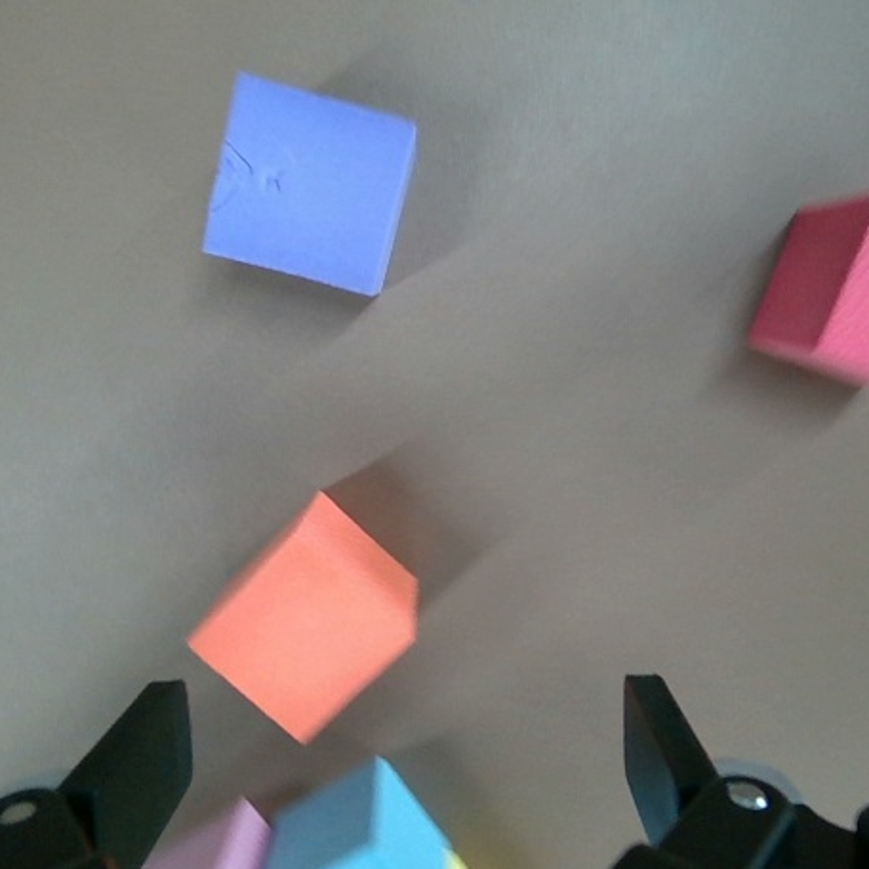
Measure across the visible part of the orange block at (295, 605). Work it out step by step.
True size: about 6.3 cm
Opposite edges: (252, 566), (374, 678)
Apparent size = sqrt((374 - 252)^2 + (678 - 566)^2) = 166 px
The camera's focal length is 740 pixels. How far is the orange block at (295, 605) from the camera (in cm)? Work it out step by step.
Depth = focal length * true size / apparent size = 740 * 6.3 / 166 = 28.1 cm
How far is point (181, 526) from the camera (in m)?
0.328
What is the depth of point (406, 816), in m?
0.338
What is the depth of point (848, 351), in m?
0.265
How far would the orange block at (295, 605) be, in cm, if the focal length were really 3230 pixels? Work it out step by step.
Depth = focal length * true size / apparent size = 3230 * 6.3 / 166 = 122.6 cm
